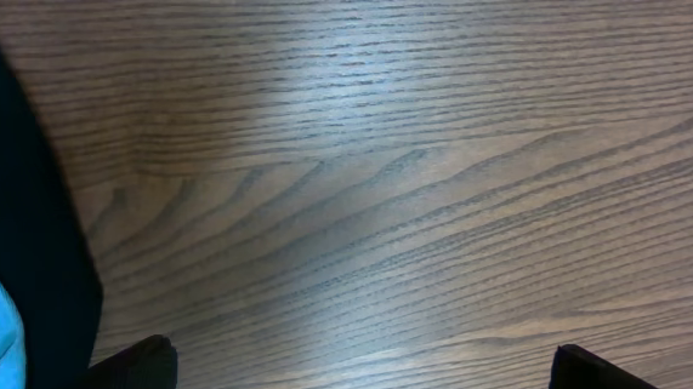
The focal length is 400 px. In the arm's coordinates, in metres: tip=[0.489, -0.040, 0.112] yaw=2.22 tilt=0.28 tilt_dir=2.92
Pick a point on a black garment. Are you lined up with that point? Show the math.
Black garment: pixel (32, 250)
Spot straight below the gripper: (316, 223)
Gap right in the image ~ -0.128 m
Gap up in the image ~ -0.003 m
Image right, in the arm's axes = (cos(yaw), sin(yaw)) = (cos(2.22), sin(2.22)) = (-0.605, 0.797)
Image up, in the arm's axes = (-sin(yaw), cos(yaw)) = (-0.797, -0.605)
Move = gap right * image right + gap up * image up = -0.128 * (-0.605, 0.797) + (-0.003) * (-0.797, -0.605) = (0.080, -0.100) m
New position = tip + move = (0.489, -0.040) + (0.080, -0.100) = (0.569, -0.140) m
Distance to move = sqrt(0.080**2 + (-0.100)**2) = 0.128 m
Lined up (within 0.02 m)? 0.128 >= 0.02, so no
